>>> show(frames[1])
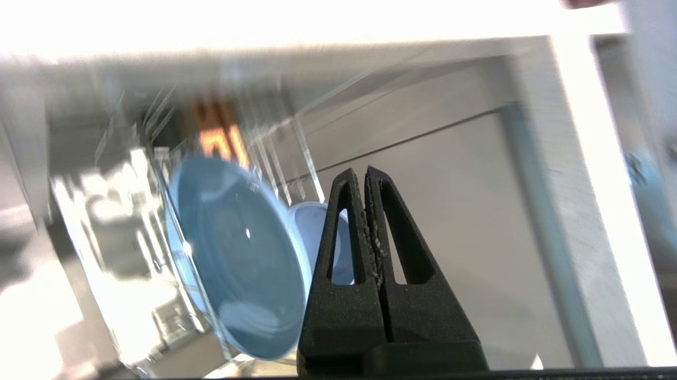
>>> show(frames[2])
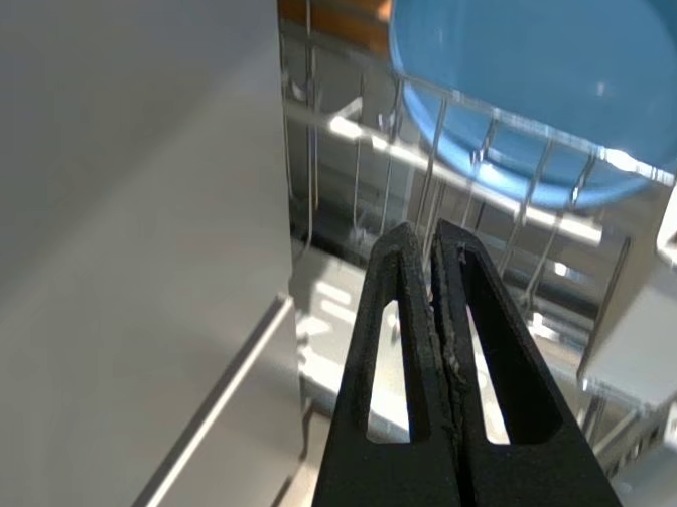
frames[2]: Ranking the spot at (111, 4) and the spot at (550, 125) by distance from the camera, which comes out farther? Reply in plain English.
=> My answer is the spot at (550, 125).
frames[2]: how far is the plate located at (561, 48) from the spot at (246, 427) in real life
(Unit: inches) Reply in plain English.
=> Just about 14.1 inches.
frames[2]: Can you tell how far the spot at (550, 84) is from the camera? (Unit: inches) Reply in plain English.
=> Roughly 17.0 inches from the viewpoint.
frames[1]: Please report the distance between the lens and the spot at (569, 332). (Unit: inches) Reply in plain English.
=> About 13.3 inches from the camera.
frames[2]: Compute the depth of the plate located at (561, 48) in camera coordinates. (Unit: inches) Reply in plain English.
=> 16.5 inches.
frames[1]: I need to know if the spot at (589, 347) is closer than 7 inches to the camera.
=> No
